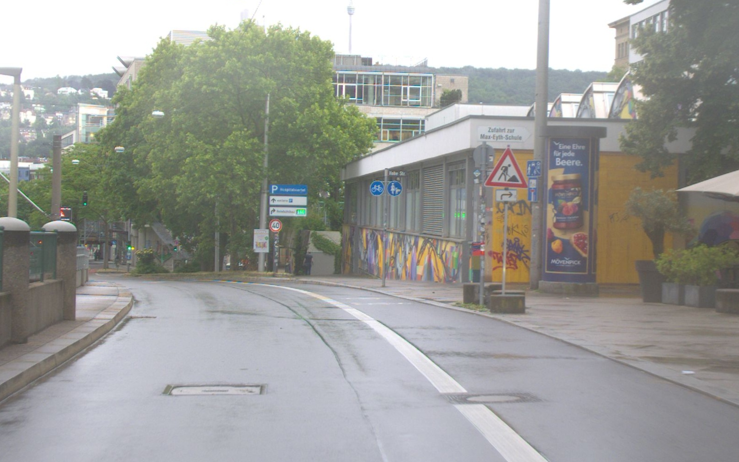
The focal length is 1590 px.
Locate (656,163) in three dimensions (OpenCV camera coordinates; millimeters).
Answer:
(7118, -1672, 39397)

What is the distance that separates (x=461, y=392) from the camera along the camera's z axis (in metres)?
14.3

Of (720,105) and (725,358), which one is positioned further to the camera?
(720,105)

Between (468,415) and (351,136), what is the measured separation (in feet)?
221

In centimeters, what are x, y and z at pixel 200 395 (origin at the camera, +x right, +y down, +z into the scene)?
(-152, 147, 1428)

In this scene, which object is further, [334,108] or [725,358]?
[334,108]

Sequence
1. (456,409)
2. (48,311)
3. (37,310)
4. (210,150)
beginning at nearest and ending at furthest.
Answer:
(456,409) < (37,310) < (48,311) < (210,150)

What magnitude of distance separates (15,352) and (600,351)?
21.9ft

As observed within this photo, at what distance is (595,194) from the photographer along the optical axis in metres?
39.1

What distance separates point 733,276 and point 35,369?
865 inches

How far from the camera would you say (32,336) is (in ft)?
57.9

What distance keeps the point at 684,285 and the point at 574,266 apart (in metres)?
7.44

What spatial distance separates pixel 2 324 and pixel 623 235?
2953 centimetres

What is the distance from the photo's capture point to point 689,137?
3939 cm

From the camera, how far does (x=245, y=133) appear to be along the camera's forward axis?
3099 inches

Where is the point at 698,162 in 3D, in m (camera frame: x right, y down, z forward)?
(8.09, -1.67, 39.09)

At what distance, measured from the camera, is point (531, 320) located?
24821mm

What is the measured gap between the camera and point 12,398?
13.3 metres

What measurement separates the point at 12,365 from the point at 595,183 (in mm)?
25603

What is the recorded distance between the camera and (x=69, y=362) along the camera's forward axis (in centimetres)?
1672

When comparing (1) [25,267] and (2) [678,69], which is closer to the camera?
(1) [25,267]

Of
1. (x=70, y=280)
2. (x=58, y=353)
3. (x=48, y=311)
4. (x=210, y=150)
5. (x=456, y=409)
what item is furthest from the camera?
(x=210, y=150)

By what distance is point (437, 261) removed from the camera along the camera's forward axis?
5481 cm
